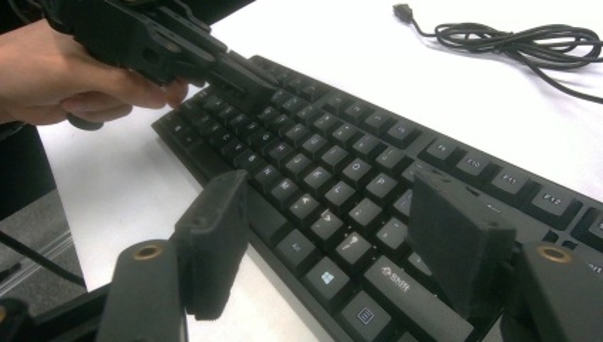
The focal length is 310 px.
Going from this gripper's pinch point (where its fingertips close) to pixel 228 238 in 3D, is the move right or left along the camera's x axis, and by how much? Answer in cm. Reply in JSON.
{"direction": "left", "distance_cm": 2.7}

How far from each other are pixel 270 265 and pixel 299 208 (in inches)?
1.36

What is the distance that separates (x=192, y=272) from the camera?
69 mm

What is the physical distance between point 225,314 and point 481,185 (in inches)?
5.94

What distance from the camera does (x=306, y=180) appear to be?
187mm

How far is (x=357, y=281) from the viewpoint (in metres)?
0.144

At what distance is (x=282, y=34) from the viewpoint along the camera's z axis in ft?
1.255

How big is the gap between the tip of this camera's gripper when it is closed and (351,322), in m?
0.062

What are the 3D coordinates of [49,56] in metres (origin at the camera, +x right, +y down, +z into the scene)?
(-0.156, -0.071, 0.190)

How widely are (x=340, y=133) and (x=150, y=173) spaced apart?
0.165 meters

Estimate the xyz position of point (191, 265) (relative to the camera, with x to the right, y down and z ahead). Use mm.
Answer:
(-24, 21, 69)

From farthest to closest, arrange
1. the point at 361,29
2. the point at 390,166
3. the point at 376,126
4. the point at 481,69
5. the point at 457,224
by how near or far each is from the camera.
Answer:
1. the point at 361,29
2. the point at 481,69
3. the point at 376,126
4. the point at 390,166
5. the point at 457,224

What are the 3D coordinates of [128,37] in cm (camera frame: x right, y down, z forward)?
(-9.4, -7.3, 16.8)

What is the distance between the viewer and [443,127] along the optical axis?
0.219 metres

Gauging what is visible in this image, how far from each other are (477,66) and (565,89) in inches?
2.68

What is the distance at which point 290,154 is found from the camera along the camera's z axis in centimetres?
20.7

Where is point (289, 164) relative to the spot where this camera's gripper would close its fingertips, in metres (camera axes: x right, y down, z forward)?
(-0.016, -0.011, 0.087)

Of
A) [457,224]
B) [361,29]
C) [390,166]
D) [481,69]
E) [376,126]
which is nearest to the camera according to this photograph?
[457,224]

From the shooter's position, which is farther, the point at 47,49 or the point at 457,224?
the point at 47,49

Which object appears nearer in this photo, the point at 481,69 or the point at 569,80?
the point at 569,80

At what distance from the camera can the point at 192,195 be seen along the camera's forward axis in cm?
23.1

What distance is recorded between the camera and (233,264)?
3.34 inches

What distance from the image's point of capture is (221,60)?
200 mm

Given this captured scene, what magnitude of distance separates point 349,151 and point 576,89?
0.548 feet

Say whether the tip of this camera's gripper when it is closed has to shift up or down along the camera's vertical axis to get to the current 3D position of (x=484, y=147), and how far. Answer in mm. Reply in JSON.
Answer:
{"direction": "up", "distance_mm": 22}

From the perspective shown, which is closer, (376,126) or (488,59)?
(376,126)

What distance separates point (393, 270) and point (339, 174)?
0.067 m
